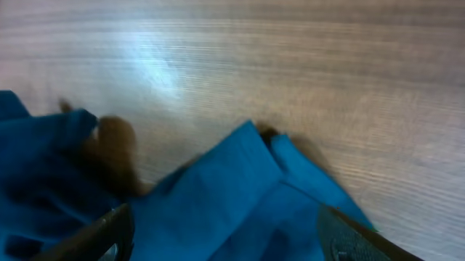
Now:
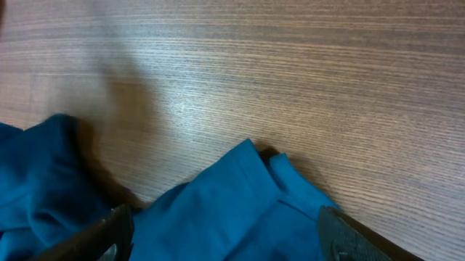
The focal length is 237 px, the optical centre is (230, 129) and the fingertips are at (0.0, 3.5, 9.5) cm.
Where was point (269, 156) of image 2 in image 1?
[270, 136]
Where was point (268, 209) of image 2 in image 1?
[270, 191]
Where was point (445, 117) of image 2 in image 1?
[448, 94]
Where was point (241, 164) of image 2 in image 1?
[243, 147]
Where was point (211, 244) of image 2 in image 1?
[214, 227]
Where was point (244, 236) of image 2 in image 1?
[246, 218]
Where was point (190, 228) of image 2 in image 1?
[193, 210]
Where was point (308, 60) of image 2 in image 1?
[309, 39]
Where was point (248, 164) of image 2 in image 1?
[249, 147]
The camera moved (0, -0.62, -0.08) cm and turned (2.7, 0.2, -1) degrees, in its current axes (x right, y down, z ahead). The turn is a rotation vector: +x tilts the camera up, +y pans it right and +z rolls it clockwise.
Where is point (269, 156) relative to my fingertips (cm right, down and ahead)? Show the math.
Match in image 1: (270, 136)
Lens distortion: small
Corrected for the turn = (270, 136) rotated by (-2.7, -0.2, 1) degrees = (269, 148)
Parallax in y = 148 - 156 = -8 px, too small to triangulate
Depth ≈ 20.8 cm
Right of the camera = (x - centre x) × depth / focal length = (269 - 230) × 20.8 / 237 = 3.4 cm
Down from the camera = (y - centre y) × depth / focal length = (156 - 129) × 20.8 / 237 = 2.4 cm
From the fingertips = (right, down, depth) - fingertips = (3.4, 2.4, 20.8) - (0.0, 3.5, 9.5) = (3.4, -1.1, 11.3) cm
Between the fingers? no
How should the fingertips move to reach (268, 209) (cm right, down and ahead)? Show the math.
Match in image 1: (270, 191)
Lens distortion: small
Corrected for the turn = (270, 191) rotated by (-2.7, -0.2, 1) degrees = (268, 204)
Parallax in y = 204 - 209 = -5 px, too small to triangulate
Depth ≈ 20.0 cm
Right of the camera = (x - centre x) × depth / focal length = (268 - 230) × 20.0 / 237 = 3.2 cm
Down from the camera = (y - centre y) × depth / focal length = (209 - 129) × 20.0 / 237 = 6.8 cm
From the fingertips = (right, down, depth) - fingertips = (3.2, 6.8, 20.0) - (0.0, 3.5, 9.5) = (3.2, 3.3, 10.5) cm
Between the fingers? no
